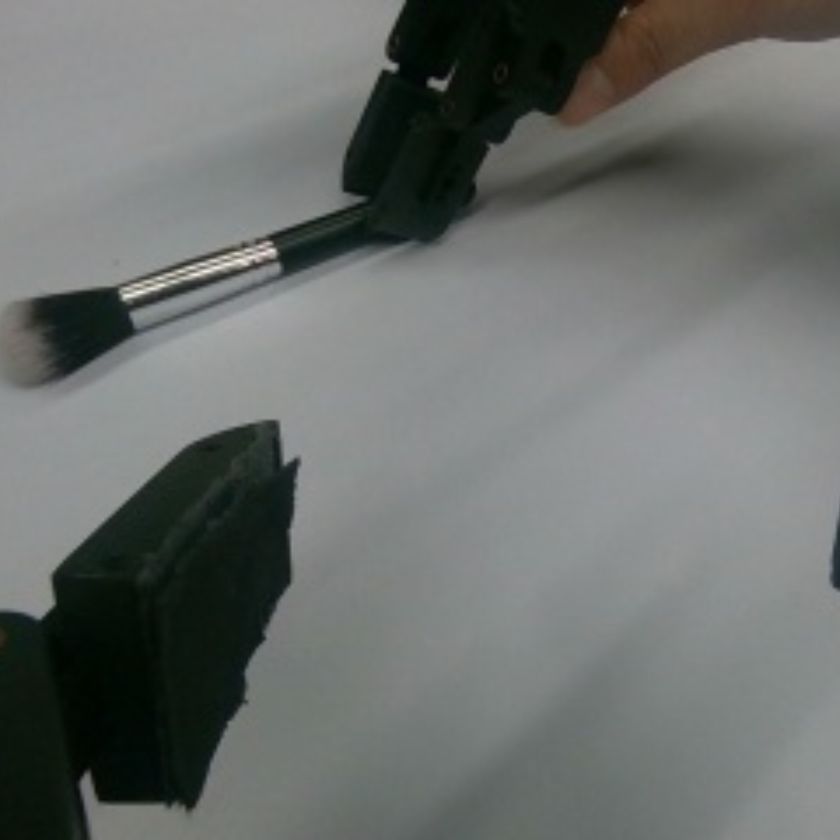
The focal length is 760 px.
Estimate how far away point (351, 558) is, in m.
0.18
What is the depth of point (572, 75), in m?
0.23
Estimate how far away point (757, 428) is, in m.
0.21
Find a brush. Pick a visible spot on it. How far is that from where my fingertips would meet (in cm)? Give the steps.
Where the fingertips would meet: pixel (566, 463), depth: about 11.2 cm
Brush: pixel (57, 327), depth: about 20.2 cm
Forward = object depth - fingertip depth = 20.2 - 11.2 = 9.0 cm
Right of the fingertips: about -12.8 cm
Down from the fingertips: about -3.1 cm
Total distance = sqrt(forward^2 + right^2 + down^2) = sqrt(9.0^2 + (-12.8)^2 + (-3.1)^2) = 16.0 cm
